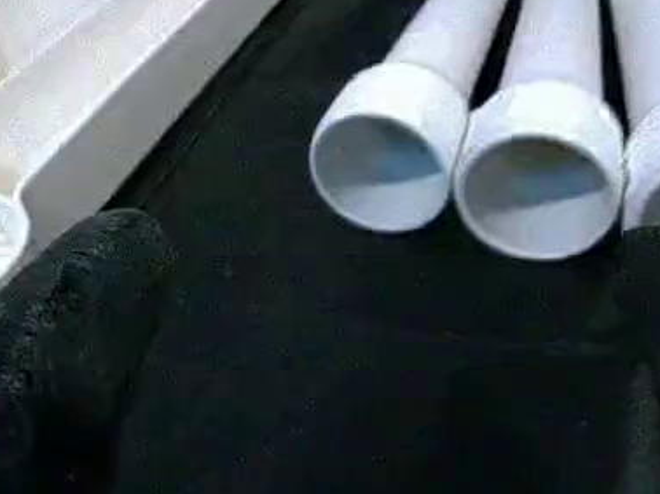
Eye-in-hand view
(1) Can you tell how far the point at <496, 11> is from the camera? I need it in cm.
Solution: About 30.3 centimetres.
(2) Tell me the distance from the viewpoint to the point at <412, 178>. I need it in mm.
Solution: About 248 millimetres.
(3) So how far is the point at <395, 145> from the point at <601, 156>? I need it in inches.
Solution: About 3.0 inches.
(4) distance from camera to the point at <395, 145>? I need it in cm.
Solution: About 25.3 centimetres.
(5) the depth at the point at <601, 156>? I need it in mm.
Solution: About 204 millimetres.
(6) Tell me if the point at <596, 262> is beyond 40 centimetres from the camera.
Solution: Nope.
